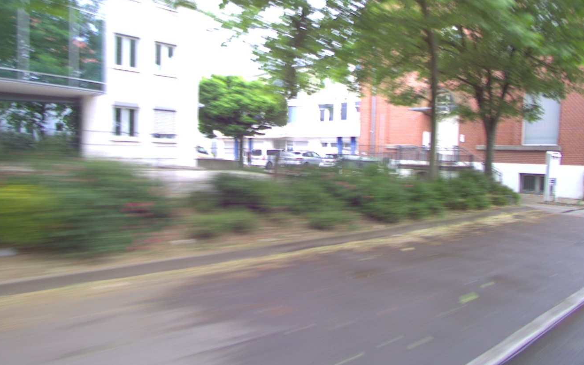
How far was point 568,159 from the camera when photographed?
2005cm

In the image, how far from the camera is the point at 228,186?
7594 millimetres

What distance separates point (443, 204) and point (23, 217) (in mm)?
9400

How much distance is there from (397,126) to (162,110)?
13.1m

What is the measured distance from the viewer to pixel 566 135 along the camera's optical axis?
20.1 metres

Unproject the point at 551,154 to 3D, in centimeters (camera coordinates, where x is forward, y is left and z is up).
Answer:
(1818, -998, 105)

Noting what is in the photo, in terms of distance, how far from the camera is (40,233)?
15.2 feet

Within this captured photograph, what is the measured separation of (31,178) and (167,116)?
680 inches

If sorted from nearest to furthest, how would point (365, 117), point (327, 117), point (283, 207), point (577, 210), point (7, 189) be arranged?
point (7, 189), point (283, 207), point (577, 210), point (365, 117), point (327, 117)

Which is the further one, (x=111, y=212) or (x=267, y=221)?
(x=267, y=221)

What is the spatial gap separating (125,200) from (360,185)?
16.8ft

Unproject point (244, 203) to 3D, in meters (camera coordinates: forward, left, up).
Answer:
(8.11, 0.88, -0.37)

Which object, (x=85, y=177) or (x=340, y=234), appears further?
(x=340, y=234)

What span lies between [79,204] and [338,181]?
5536 millimetres

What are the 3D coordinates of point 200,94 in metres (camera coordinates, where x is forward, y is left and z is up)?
(25.14, 5.38, 4.94)

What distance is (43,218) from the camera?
4.56m

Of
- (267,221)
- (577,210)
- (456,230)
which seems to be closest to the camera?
(267,221)

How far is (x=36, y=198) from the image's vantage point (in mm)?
4509

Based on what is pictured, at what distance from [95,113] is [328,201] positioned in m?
14.6

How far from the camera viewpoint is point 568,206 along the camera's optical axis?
16388 mm

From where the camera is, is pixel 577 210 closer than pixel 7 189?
No

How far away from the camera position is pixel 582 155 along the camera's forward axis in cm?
1973

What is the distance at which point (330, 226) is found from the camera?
8054mm
